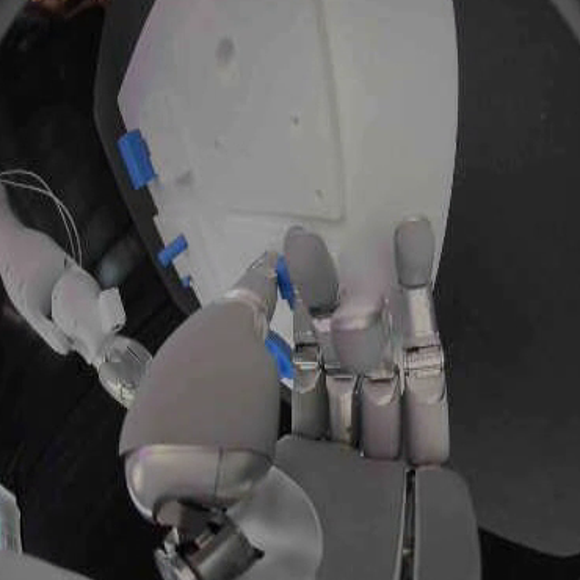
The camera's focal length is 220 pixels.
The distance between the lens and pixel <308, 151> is 0.093 m.
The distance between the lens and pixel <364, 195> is 0.093 m.
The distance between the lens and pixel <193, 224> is 0.221 m.
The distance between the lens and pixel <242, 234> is 0.171 m.
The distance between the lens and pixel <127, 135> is 0.189 m.
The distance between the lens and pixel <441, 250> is 0.081 m.
